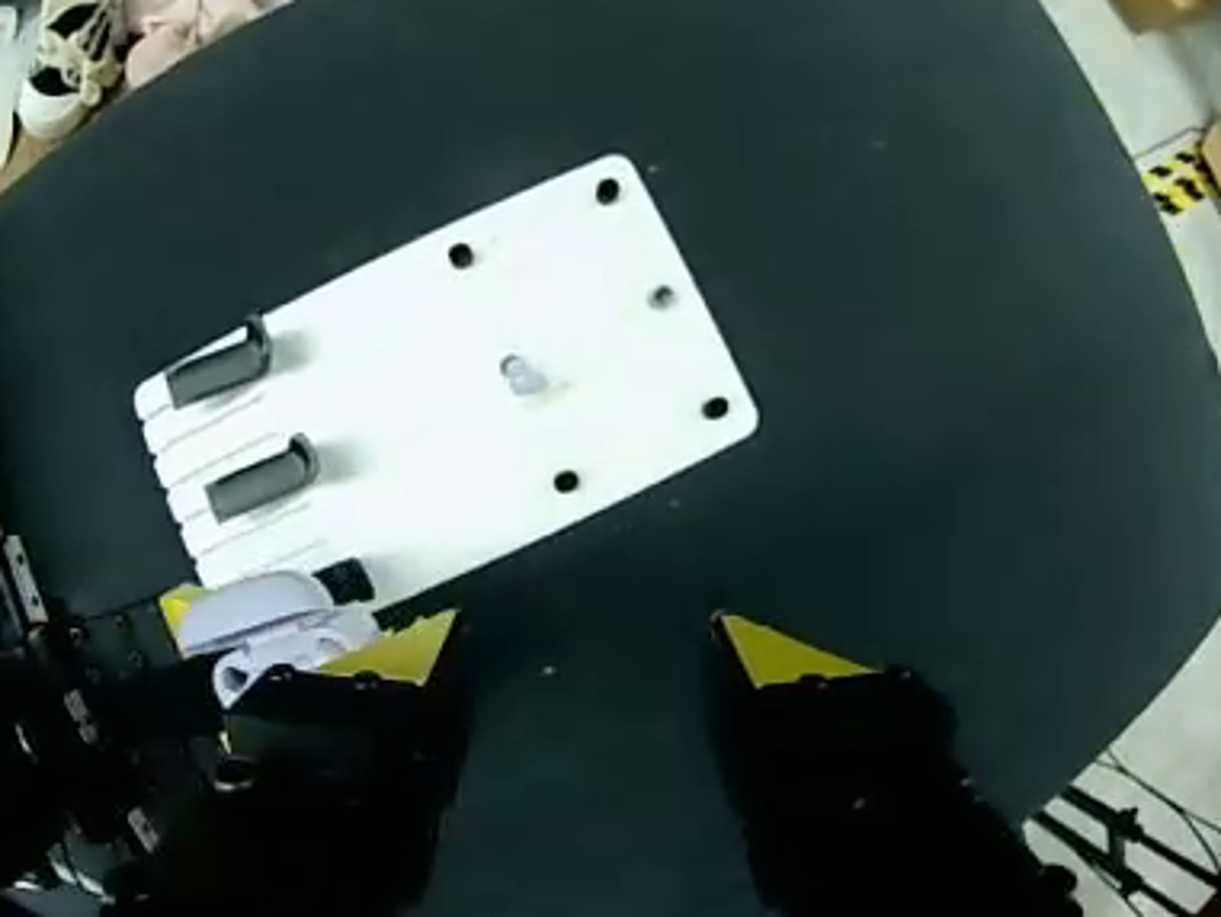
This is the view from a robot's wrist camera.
[request] Let me know whether the whole board exceeds 5 inches in width. Answer yes or no.
[reply] yes
[request] Find the real distance, not the image one, between the held case @ [261, 623] and the whole board @ [610, 312]. Give it in inches.
[reply] 8.8
[request] Distance from camera: which is greater, the loose earbud or the held case?
[reply] loose earbud
[request] the depth at the stands (inches)?
[reply] 11.3
